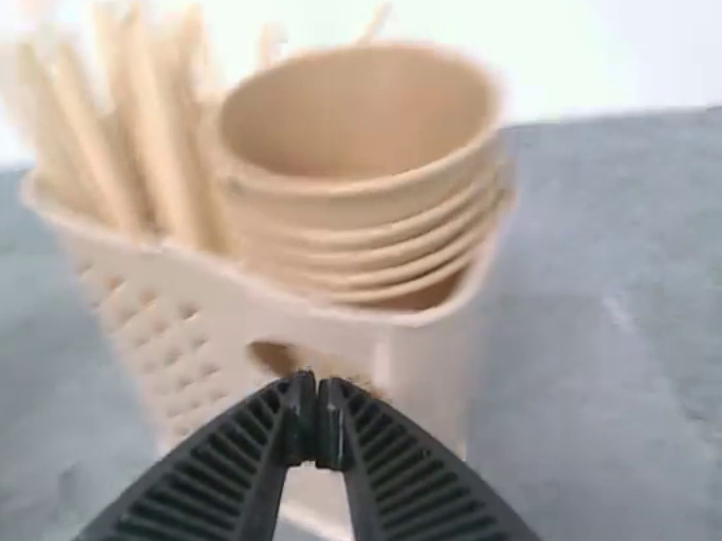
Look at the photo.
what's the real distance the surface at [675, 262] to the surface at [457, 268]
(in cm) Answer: around 28.0cm
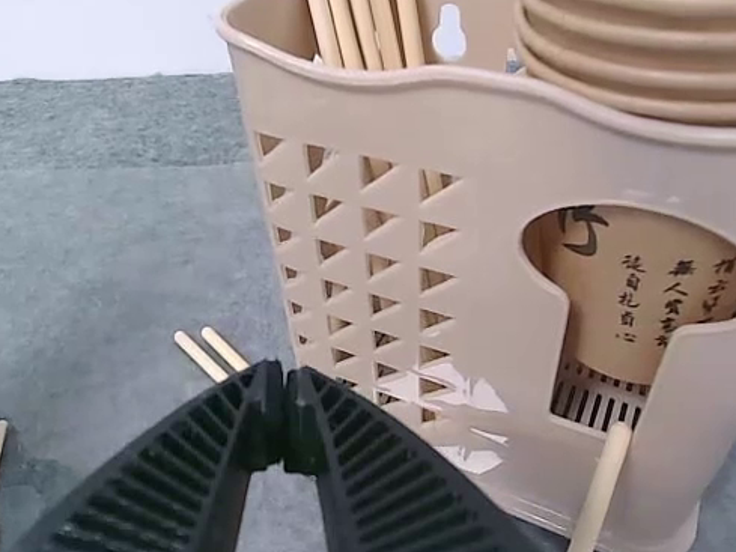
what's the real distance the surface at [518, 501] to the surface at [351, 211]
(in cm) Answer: around 12.0cm
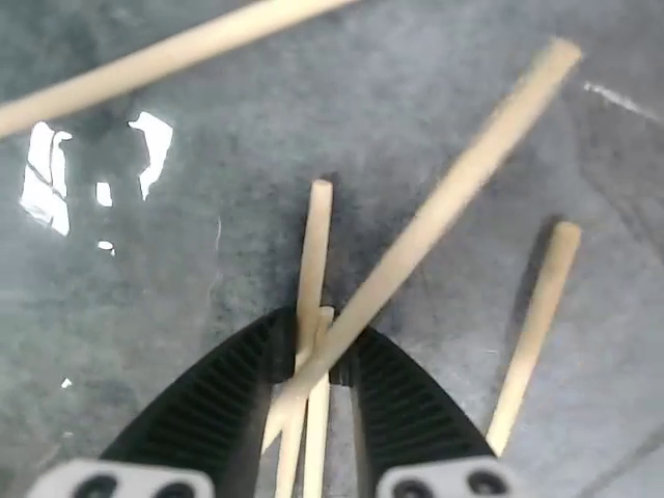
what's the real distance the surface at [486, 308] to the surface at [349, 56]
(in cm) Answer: around 6.6cm
